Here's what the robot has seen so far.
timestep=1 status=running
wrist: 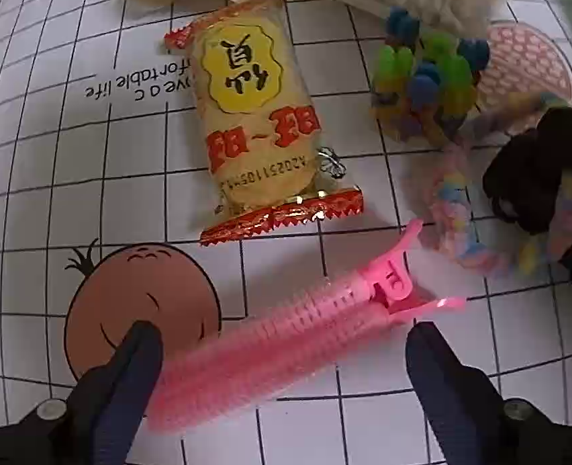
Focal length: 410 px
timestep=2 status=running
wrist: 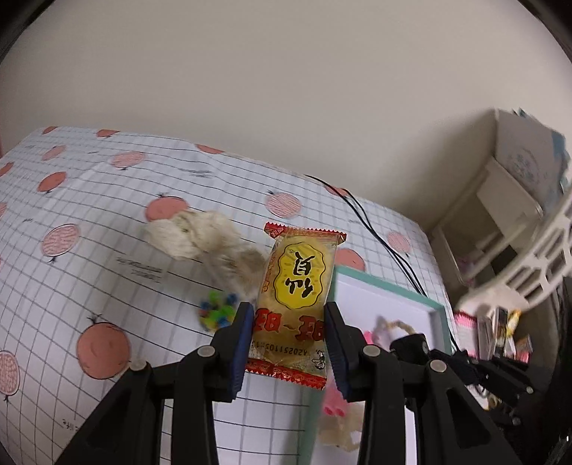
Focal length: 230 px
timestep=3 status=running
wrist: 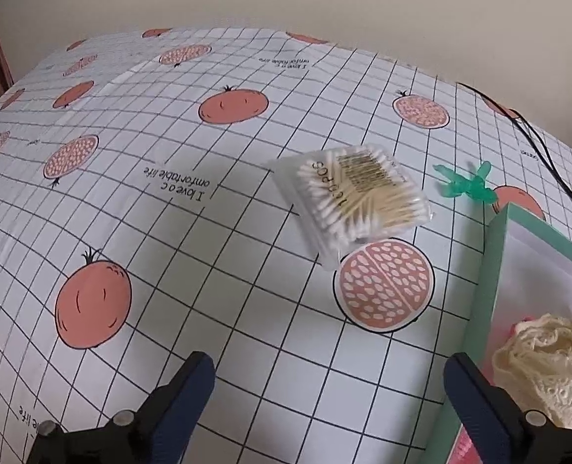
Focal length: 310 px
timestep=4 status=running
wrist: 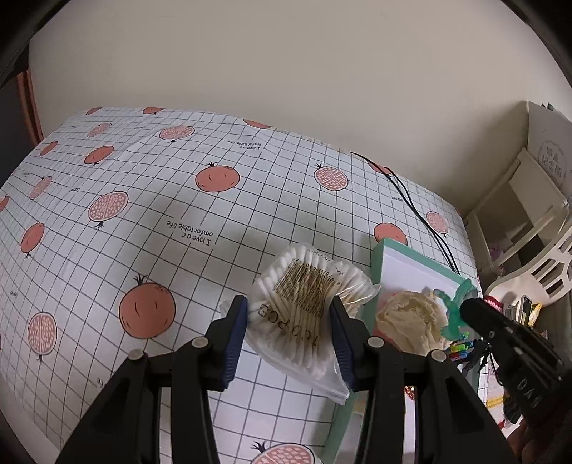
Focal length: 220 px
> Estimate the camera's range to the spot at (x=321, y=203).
32.7 cm.
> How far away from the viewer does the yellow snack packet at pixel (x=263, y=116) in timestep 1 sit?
13.2 cm.
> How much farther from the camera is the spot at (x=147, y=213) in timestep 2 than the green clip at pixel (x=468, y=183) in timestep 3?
7.2 cm.
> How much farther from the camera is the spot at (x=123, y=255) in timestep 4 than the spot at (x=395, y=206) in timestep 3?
3.5 cm.
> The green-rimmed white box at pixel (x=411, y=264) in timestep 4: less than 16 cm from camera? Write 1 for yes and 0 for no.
0
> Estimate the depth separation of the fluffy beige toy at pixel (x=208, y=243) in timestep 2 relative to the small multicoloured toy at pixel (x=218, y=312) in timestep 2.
6.0 cm.
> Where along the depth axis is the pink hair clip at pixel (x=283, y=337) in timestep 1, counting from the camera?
11.7 cm.
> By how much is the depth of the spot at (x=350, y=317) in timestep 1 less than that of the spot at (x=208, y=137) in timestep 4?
24.9 cm.
